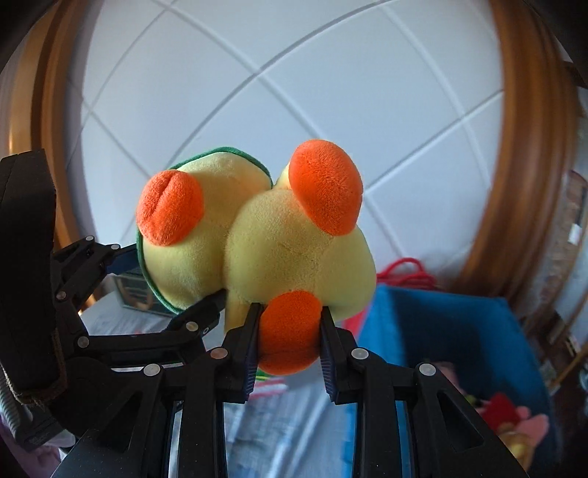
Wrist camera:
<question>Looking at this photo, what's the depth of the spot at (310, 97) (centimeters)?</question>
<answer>Close to 44.4 cm.</answer>
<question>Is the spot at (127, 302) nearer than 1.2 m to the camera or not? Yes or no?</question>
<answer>yes</answer>
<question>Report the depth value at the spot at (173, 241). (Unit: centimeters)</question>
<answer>Approximately 11.3 cm.</answer>
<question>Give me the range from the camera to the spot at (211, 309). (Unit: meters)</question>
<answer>0.124 m, roughly.</answer>
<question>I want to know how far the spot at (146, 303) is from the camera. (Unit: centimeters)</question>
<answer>I'd say 62.3 cm.</answer>
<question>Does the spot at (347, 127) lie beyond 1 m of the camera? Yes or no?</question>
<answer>no</answer>
